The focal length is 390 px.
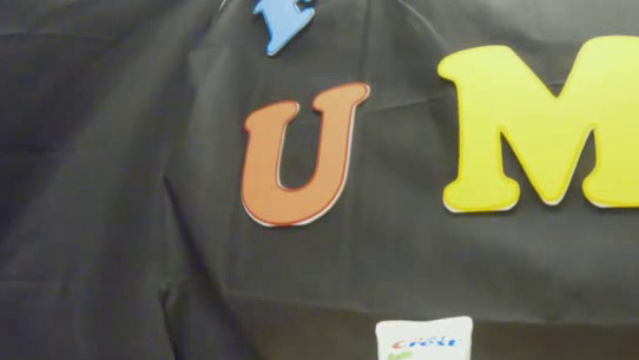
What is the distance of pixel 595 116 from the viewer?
1.358ft

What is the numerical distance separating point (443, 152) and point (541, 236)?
0.655ft

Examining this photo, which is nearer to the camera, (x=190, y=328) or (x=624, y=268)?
(x=624, y=268)

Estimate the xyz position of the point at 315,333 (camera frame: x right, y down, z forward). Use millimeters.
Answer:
(-17, 278, 574)

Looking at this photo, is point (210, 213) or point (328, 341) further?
point (210, 213)

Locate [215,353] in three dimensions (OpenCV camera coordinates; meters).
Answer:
(-0.259, 0.407, 0.741)

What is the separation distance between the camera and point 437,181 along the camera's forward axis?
526mm

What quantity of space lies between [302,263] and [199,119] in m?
0.55

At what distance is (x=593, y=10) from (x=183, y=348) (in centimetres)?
116.6

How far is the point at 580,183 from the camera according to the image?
40.4cm

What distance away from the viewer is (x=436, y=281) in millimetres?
478

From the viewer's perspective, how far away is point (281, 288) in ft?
2.07

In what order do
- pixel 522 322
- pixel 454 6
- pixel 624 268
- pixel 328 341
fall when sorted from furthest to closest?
pixel 454 6 > pixel 328 341 > pixel 522 322 > pixel 624 268

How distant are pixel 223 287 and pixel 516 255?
1.823ft

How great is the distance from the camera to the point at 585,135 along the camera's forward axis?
1.368 feet

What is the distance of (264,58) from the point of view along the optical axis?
3.042 ft

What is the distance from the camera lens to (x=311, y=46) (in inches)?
32.62

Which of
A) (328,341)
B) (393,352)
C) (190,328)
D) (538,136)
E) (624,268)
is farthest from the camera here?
(190,328)

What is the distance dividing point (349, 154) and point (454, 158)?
0.18 meters

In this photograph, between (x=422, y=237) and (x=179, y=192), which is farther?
(x=179, y=192)

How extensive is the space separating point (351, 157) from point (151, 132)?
62.1cm

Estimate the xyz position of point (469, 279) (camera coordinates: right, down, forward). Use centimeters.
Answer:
(19.6, 14.6, 45.3)

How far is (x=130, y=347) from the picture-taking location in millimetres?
708
